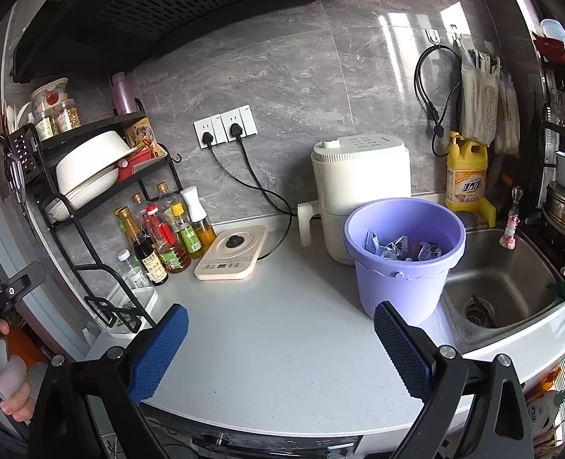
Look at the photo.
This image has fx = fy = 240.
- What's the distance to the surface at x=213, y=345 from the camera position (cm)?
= 40.7
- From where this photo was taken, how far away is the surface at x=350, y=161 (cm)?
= 39.2
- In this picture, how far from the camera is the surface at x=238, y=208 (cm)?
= 73.8
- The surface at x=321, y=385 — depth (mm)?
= 296
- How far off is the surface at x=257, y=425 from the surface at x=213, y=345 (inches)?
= 7.5
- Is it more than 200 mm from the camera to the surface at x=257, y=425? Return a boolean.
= True
